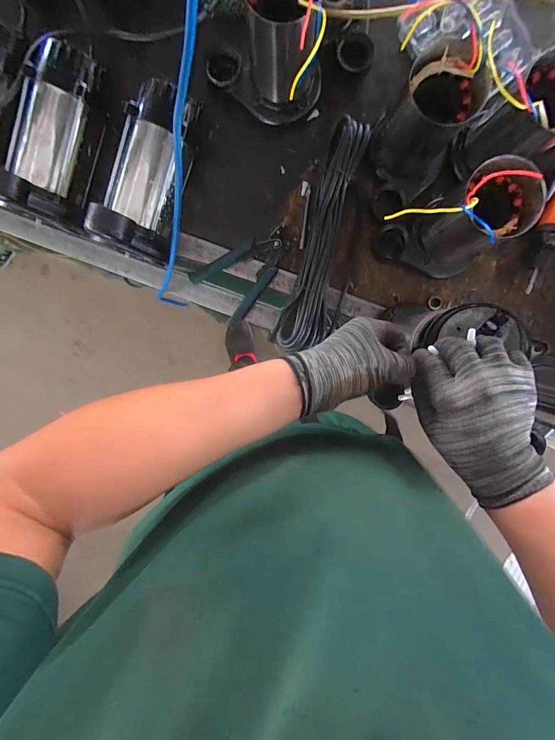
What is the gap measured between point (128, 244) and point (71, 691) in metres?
0.446

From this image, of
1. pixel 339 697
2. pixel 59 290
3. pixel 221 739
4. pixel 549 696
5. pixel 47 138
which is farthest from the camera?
pixel 59 290

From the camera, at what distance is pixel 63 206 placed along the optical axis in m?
0.503

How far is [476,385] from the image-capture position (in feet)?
1.007

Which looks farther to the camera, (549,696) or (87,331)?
(87,331)

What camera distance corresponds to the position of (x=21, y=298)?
1.387 metres

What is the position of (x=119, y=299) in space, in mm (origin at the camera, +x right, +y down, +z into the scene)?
(-612, -272, 1355)

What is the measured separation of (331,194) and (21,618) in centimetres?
55.7

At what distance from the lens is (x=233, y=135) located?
0.563 meters

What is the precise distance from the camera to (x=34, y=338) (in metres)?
1.417

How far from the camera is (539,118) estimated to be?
16.01 inches

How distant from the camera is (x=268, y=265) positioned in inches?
22.63

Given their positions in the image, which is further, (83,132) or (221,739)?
(83,132)

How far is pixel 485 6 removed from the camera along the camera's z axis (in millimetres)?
519

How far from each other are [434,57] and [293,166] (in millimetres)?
228

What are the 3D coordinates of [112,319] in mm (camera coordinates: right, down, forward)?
(-648, -199, 1379)

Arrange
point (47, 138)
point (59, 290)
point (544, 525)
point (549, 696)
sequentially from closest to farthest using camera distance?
1. point (549, 696)
2. point (544, 525)
3. point (47, 138)
4. point (59, 290)

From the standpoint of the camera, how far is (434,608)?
233mm

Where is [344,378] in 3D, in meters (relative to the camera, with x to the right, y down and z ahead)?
(0.061, 0.008, 0.319)

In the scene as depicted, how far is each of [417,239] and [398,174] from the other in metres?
0.098

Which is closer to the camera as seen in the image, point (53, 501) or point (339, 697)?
point (339, 697)

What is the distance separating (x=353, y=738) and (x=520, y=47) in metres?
0.815

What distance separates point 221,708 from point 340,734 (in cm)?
5.7
